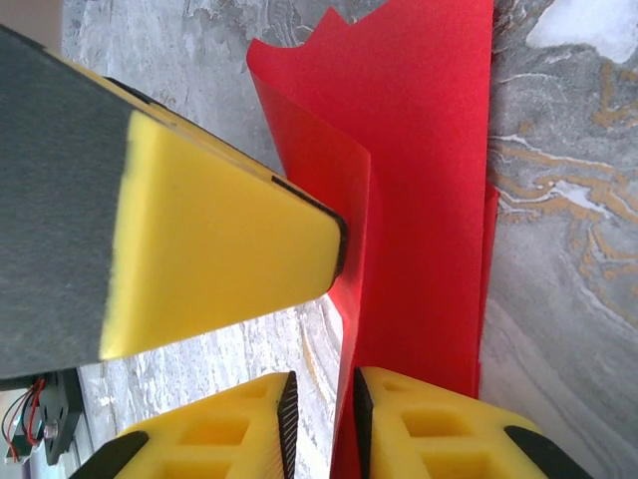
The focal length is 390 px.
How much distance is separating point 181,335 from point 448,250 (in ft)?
0.204

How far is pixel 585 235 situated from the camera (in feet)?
0.248

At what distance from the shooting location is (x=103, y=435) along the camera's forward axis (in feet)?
0.831

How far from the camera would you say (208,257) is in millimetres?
61

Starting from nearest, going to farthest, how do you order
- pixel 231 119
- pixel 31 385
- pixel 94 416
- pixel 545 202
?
pixel 545 202 → pixel 231 119 → pixel 94 416 → pixel 31 385

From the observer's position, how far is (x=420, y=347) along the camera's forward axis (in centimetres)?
9.5

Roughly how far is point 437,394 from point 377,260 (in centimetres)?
3.9

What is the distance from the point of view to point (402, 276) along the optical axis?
0.100 m

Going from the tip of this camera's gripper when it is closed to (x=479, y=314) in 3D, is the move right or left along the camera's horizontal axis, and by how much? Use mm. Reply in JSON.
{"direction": "right", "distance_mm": 35}

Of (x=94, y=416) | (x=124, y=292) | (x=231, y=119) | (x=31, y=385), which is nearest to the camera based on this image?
(x=124, y=292)

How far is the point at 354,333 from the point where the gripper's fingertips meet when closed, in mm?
17

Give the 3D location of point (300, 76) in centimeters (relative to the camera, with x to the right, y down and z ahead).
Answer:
(-0.7, -5.8, 13.8)

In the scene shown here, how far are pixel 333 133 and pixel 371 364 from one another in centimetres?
6.5

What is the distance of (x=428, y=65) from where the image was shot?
0.101 meters

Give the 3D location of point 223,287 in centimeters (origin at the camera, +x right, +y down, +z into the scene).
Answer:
(-1.6, 0.8, 6.3)

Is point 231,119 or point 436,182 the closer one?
point 436,182

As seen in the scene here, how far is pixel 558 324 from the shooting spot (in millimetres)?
77

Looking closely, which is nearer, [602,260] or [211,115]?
[602,260]

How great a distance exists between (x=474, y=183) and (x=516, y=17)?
0.131 ft

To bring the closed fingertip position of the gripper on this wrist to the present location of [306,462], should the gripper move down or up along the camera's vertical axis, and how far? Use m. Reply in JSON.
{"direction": "down", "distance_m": 0.035}

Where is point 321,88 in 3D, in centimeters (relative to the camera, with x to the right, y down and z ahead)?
(0.0, -5.0, 12.9)

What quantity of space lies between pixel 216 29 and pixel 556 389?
0.687 ft

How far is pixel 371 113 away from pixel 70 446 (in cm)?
34.7

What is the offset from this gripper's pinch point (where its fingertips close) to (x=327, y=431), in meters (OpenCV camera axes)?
(0.001, 0.023, 0.024)

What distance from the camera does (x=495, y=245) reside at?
0.088m

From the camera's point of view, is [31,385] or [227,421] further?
[31,385]

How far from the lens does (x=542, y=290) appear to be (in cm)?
8.0
